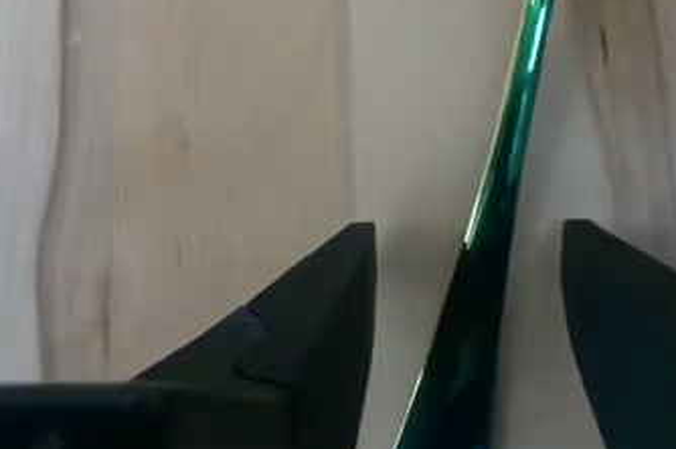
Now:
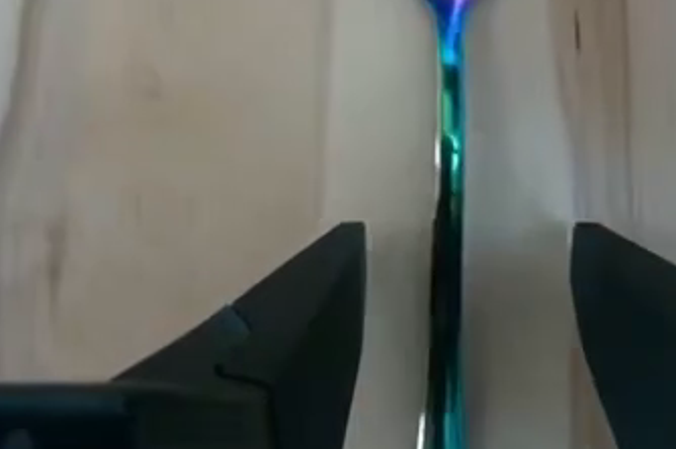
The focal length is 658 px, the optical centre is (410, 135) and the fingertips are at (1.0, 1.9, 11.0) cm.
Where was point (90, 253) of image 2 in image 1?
[135, 305]
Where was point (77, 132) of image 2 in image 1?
[116, 189]
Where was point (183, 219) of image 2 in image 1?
[220, 264]
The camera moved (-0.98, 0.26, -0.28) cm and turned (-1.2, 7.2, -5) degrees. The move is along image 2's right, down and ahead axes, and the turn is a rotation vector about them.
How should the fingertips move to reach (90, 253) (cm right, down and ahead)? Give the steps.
In image 1: (135, 305)
Lens distortion: small
Without the rotation = (135, 305) rotated by (1.2, -7.2, 5) degrees = (19, 271)
Shift in x = 19 - 90 = -71 px
Pixels from centre = 19 - 410 = -391 px
Depth = (focal length · move right - pixels from centre · move ahead) / shift = (658 · (-0.98) - (-391) · (-0.28)) / (-71) = (-644.84 - 109.48) / (-71) = -754.32 / (-71) = 10.6 cm
Right of the camera = (x - centre x) · depth / focal length = (90 - 410) · 10.6 / 658 = -5.2 cm
Down from the camera = (y - centre y) · depth / focal length = (253 - 135) · 10.6 / 658 = 1.9 cm
From the fingertips = (right, down, depth) - fingertips = (-5.2, 1.9, 10.6) - (1.0, 1.9, 11.0) = (-6.2, 0.0, -0.4) cm
Would closing now pinch that exact spot? no
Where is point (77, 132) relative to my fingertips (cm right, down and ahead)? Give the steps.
In image 1: (116, 189)
Lens distortion: small
Without the rotation = (116, 189) rotated by (1.2, -7.2, 5) degrees = (7, 147)
Shift in x = 7 - 77 = -70 px
Pixels from centre = 7 - 410 = -403 px
Depth = (focal length · move right - pixels from centre · move ahead) / shift = (658 · (-0.98) - (-403) · (-0.28)) / (-70) = (-644.84 - 112.84) / (-70) = -757.68 / (-70) = 10.8 cm
Right of the camera = (x - centre x) · depth / focal length = (77 - 410) · 10.8 / 658 = -5.5 cm
Down from the camera = (y - centre y) · depth / focal length = (132 - 135) · 10.8 / 658 = 0.0 cm
From the fingertips = (right, down, depth) - fingertips = (-5.5, 0.0, 10.8) - (1.0, 1.9, 11.0) = (-6.5, -1.9, -0.2) cm
Would closing now pinch that exact spot? no
